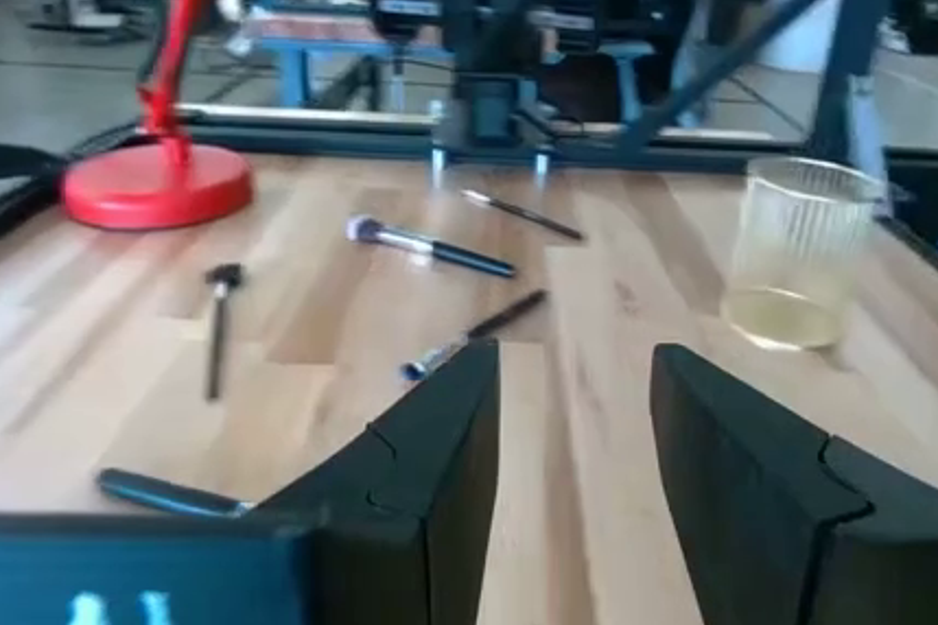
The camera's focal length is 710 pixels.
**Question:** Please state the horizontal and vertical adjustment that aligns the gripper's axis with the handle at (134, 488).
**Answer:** Go 178 mm to the left and 140 mm down.

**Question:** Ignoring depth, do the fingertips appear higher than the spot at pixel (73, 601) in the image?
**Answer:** Yes.

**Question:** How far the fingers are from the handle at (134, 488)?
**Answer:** 272 mm from the fingertips.

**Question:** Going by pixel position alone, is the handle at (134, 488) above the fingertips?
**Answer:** No.

